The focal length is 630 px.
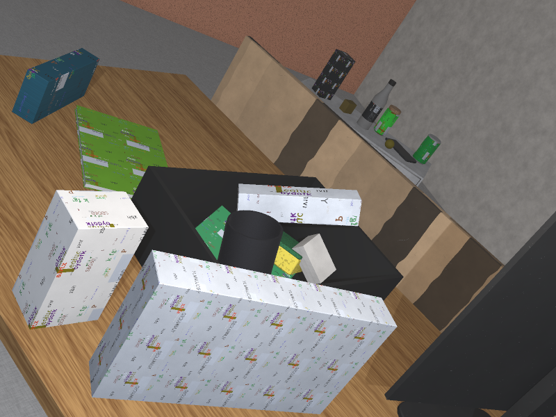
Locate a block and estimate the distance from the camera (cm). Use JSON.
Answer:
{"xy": [315, 259], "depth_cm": 95.0}

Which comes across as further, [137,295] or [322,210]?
[322,210]

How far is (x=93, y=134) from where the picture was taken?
1.12 metres

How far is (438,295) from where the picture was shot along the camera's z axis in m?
1.40

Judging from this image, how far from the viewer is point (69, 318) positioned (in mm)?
769

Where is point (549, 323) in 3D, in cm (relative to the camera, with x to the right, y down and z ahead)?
(33.6, 14.2, 78.3)

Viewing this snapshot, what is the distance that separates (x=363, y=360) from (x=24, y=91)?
69.3 cm

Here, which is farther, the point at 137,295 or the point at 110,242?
the point at 110,242

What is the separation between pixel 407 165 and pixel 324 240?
1535mm

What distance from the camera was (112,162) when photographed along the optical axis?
1.08 meters

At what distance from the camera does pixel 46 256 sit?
712mm

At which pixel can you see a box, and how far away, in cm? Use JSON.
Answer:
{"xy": [55, 85], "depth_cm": 106.3}

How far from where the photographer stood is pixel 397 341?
1.13 m

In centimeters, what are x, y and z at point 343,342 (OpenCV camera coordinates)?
(8.1, 16.6, 78.5)

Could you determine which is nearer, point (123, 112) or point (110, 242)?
point (110, 242)

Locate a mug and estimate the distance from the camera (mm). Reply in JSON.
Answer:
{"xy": [249, 247], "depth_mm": 841}

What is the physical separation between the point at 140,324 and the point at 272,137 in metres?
1.03

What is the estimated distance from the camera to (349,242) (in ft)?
3.72

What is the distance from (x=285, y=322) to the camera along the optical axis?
72.6cm

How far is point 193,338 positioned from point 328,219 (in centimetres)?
38.0
